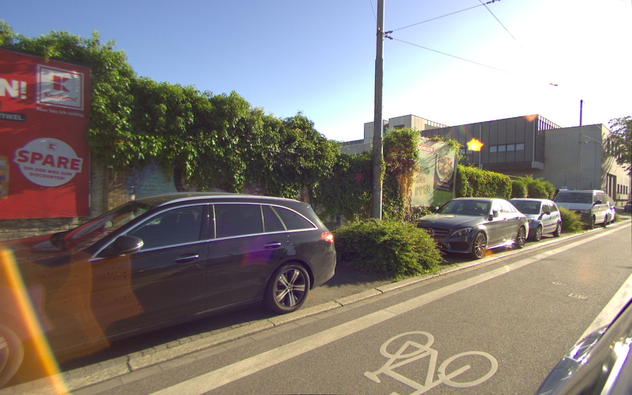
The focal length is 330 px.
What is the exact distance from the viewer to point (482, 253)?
7.81 metres

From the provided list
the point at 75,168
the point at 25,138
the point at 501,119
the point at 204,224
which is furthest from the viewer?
the point at 501,119

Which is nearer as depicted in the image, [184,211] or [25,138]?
[184,211]

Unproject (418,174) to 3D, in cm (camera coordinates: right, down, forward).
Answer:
(423, -73, 1292)

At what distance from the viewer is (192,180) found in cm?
711

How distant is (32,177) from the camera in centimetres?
537

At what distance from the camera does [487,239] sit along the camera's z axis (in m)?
7.94

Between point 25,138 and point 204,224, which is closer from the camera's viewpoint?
point 204,224

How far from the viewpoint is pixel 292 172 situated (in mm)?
8767

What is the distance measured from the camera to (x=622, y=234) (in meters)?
13.4

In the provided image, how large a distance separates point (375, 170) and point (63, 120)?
26.4 feet

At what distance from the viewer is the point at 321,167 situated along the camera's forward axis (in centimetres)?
915

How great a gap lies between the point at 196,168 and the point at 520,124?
5674 cm

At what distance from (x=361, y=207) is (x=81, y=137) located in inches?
299

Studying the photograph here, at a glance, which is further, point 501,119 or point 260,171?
point 501,119

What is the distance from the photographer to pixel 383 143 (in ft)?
34.9

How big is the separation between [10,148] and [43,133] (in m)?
0.49

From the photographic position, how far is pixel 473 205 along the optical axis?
10.8m

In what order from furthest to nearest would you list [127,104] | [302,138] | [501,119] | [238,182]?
1. [501,119]
2. [302,138]
3. [238,182]
4. [127,104]

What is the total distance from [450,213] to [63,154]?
8528mm

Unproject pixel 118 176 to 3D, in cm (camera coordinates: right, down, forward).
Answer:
(-364, -31, 615)

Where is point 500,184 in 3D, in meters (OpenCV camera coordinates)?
(10.25, -0.47, 17.70)

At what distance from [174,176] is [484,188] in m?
14.8
